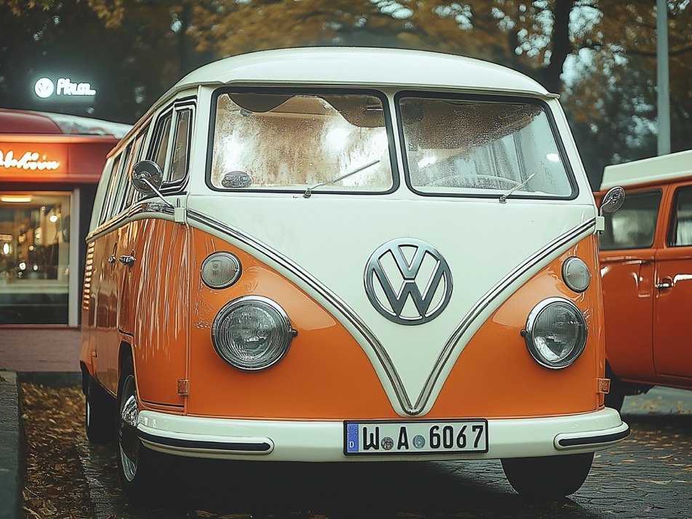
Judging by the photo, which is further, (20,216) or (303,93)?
(20,216)

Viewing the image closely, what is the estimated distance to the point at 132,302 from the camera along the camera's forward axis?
6.79m

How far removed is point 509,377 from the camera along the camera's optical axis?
603 centimetres

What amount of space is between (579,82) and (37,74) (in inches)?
574

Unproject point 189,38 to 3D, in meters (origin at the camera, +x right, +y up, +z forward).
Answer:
(-3.78, 5.33, 30.69)

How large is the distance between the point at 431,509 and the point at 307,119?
7.18 feet

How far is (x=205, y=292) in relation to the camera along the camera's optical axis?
587 cm

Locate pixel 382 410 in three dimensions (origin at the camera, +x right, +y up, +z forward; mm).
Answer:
(169, -701, 5861)

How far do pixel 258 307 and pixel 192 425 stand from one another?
2.01 ft

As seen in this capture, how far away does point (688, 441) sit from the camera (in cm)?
996

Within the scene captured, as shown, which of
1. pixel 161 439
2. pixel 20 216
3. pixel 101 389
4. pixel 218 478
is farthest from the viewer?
pixel 20 216

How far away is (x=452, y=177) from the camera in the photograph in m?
6.38

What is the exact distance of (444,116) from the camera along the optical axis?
6511 mm

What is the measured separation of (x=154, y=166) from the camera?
6.23 meters

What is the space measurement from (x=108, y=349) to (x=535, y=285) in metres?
3.06

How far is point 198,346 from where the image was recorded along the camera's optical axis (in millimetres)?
5882

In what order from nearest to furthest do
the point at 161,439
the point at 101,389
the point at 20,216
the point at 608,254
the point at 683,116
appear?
the point at 161,439, the point at 101,389, the point at 608,254, the point at 20,216, the point at 683,116

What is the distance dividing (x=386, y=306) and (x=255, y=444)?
874 mm

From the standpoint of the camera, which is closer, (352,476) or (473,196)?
(473,196)

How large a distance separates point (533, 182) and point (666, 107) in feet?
38.9

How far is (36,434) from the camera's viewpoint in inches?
408

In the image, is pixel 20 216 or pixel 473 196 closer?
pixel 473 196

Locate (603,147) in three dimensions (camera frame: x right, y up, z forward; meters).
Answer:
(10.18, 4.44, 49.84)
